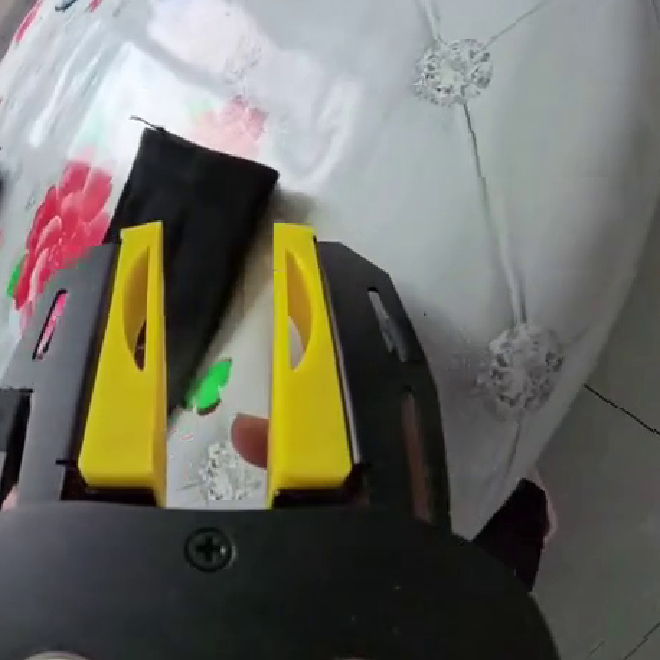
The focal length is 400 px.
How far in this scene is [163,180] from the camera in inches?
8.63

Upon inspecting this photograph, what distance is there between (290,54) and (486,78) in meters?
0.13

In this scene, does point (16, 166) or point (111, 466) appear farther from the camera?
point (16, 166)

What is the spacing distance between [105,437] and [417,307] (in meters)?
0.12

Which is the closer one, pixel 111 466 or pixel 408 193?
pixel 111 466

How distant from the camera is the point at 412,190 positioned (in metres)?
0.17

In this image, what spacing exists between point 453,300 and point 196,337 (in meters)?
0.12

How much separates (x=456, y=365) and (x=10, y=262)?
1.736 feet

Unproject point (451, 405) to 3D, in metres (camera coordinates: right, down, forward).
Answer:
(0.044, 0.027, 0.147)

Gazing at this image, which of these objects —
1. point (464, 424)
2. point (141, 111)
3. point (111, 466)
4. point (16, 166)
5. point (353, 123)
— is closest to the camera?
point (111, 466)

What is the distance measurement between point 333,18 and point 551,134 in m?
0.15

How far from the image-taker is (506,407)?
0.451 feet

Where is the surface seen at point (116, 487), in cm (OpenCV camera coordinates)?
(-3.4, 2.8, 6.0)

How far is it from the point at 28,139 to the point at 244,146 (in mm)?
563

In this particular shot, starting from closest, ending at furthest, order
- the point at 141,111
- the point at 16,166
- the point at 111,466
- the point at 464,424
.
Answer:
the point at 111,466
the point at 464,424
the point at 141,111
the point at 16,166

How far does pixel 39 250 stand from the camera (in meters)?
0.35

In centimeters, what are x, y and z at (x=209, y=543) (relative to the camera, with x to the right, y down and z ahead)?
(-1.5, 3.1, 5.3)

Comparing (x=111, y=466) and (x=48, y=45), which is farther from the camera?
(x=48, y=45)

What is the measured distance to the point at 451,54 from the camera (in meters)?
0.16

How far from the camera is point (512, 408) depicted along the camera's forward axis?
0.14 m

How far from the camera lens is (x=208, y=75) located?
9.96 inches

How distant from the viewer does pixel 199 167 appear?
0.676 feet

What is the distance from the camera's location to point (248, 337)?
195 millimetres
